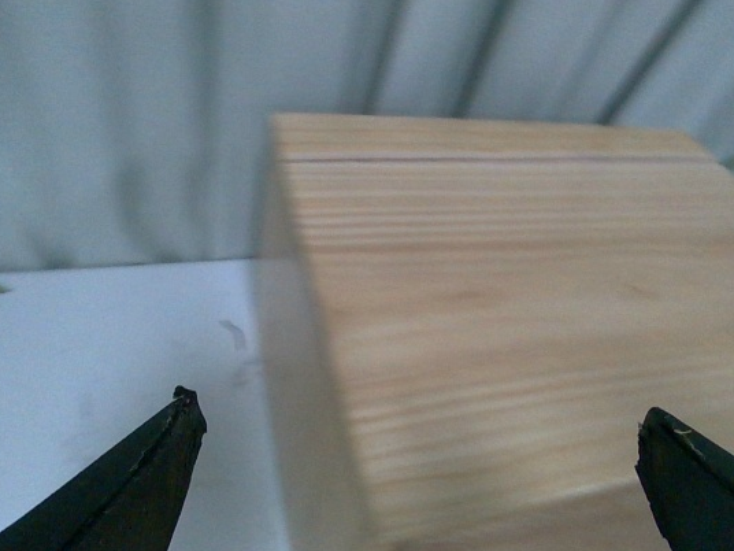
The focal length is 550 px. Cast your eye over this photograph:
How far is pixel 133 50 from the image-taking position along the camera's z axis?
348 mm

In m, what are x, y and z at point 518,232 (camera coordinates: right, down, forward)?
(0.085, -0.024, 0.309)

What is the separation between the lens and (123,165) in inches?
16.24

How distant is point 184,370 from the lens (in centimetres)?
44.3

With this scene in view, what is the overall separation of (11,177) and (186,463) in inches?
15.61

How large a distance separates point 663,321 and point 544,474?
0.412ft

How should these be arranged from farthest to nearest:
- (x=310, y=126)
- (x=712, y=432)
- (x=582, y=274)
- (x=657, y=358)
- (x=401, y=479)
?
(x=310, y=126) > (x=582, y=274) > (x=657, y=358) > (x=712, y=432) > (x=401, y=479)

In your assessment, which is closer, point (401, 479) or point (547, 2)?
point (401, 479)

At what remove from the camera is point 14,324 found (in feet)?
1.437

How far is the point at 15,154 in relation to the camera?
15.19 inches

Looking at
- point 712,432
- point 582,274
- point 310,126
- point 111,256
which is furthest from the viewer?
point 111,256

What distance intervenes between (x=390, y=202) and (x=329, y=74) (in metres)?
0.135

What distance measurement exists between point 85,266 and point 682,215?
481 mm

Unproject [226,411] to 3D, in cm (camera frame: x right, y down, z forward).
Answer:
(-11.0, 10.7, 42.7)

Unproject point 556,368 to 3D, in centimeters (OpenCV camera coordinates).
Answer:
(8.5, 4.2, 24.5)

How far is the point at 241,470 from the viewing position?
396mm

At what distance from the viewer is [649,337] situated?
0.271 metres

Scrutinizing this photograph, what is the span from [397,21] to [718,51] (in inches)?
11.08

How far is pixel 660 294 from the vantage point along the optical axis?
297 mm

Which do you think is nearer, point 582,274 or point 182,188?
point 582,274

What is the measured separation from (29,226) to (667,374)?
463 mm

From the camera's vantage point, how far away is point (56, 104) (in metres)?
0.362
